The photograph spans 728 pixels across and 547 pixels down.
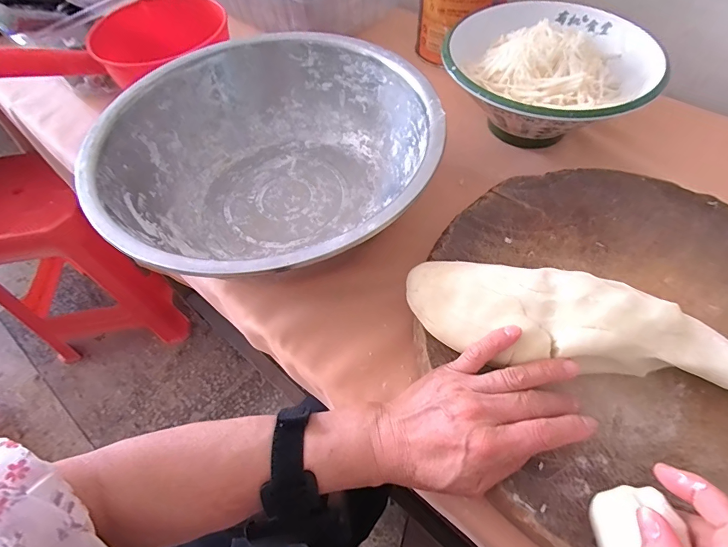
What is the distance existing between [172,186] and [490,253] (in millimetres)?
370

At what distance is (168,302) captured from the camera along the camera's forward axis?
1062mm

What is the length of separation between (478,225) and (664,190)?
195 millimetres

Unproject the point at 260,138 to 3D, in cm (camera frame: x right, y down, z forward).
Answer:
(-13.9, -18.1, 52.6)

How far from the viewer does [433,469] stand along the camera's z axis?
0.817 ft

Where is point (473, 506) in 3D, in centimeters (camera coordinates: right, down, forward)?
(8.1, 17.2, 28.7)

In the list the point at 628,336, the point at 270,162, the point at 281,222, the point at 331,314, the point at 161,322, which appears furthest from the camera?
the point at 161,322

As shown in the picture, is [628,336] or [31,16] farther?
[31,16]

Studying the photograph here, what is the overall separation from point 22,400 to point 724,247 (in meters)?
1.50

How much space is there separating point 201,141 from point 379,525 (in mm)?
867

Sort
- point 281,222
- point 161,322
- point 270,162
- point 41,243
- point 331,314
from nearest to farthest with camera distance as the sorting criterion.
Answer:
point 331,314 → point 281,222 → point 270,162 → point 41,243 → point 161,322

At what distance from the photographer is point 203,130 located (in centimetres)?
50.1

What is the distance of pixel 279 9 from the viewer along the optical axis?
2.019ft

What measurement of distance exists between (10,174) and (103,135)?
687mm

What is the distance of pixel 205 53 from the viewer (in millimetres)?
461

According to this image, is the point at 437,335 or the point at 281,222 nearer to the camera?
the point at 437,335

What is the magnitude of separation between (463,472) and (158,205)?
0.40 metres

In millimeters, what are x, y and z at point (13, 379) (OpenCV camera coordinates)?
(-992, 301, 1109)

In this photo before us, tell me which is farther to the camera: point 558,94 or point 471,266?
point 558,94

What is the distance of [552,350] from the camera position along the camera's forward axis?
0.28m

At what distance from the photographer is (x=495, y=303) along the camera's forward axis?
0.29m

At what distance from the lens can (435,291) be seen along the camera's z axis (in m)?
0.30

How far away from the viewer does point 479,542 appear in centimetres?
28.8
